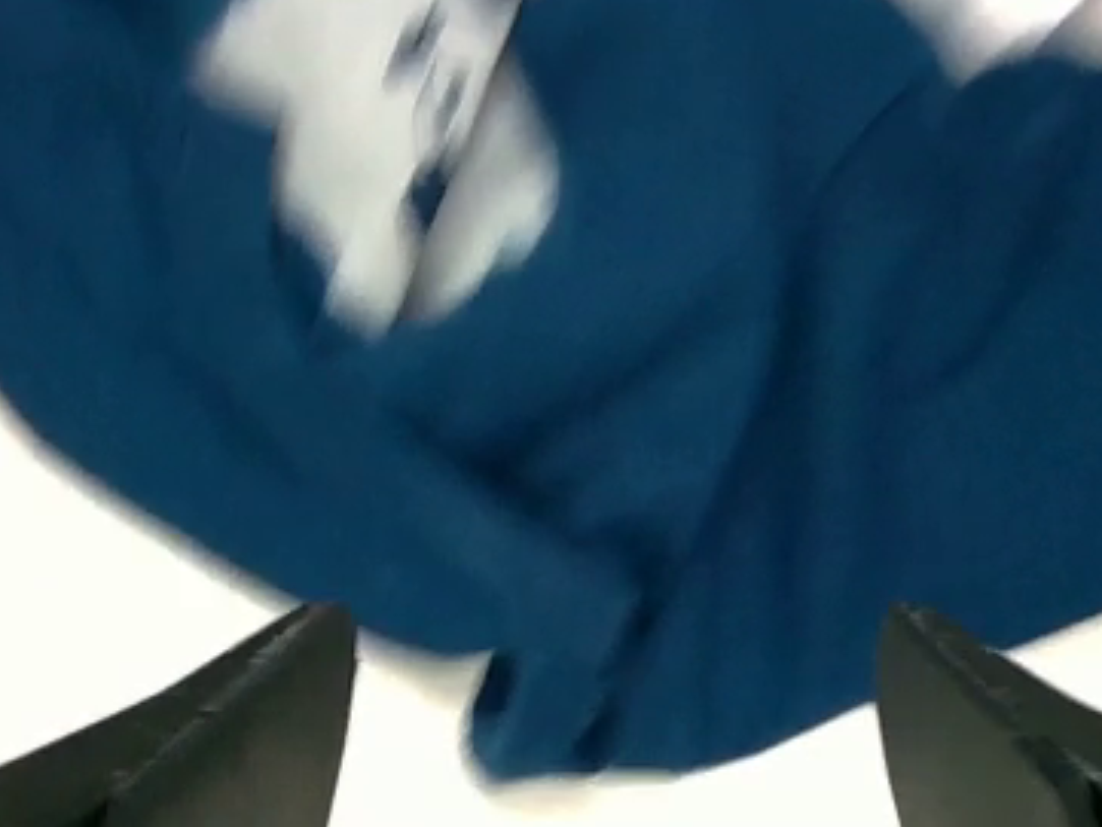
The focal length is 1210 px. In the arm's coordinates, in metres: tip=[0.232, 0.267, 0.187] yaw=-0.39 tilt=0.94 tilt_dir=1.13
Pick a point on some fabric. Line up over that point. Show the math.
Fabric: pixel (807, 331)
Going straight down, the gripper lands at: (586, 600)
Gap right in the image ≈ 0.062 m
Gap up in the image ≈ 0.073 m
Image right, in the arm's axes = (cos(yaw), sin(yaw)) = (cos(-0.39), sin(-0.39)) = (0.925, -0.380)
Image up, in the arm's axes = (-sin(yaw), cos(yaw)) = (0.380, 0.925)
Move = gap right × image right + gap up × image up = 0.062 × (0.925, -0.380) + 0.073 × (0.380, 0.925) = (0.085, 0.044) m
New position = tip + move = (0.232, 0.267) + (0.085, 0.044) = (0.317, 0.311) m
Distance to move = √(0.085² + 0.044²) = 0.096 m
Lined up already (within 0.02 m)? 0.096 ≥ 0.02, so no
